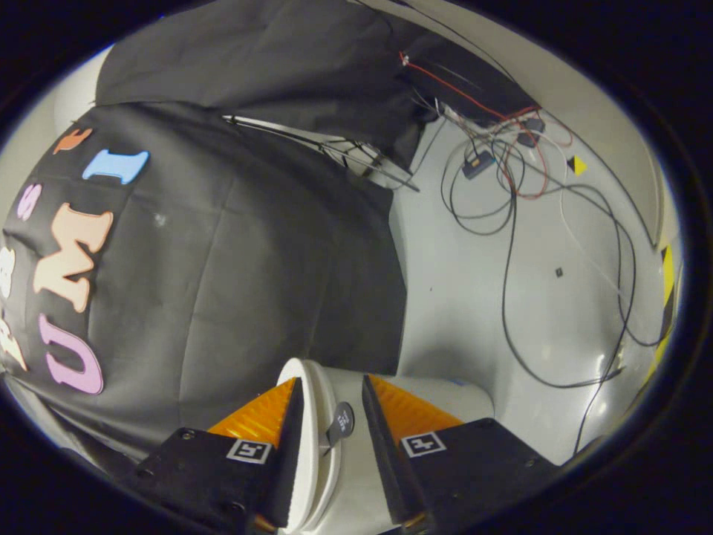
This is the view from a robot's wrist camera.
From the viewpoint of this photo, the point at (209, 408) is 0.49 m away.
The distance separating the point at (209, 408) and the point at (217, 175) is roughly 0.81 m.
The distance between the camera and the point at (197, 189) comes out to 0.55 m.
The distance between the camera and the point at (217, 175) comes out to 0.58 m.
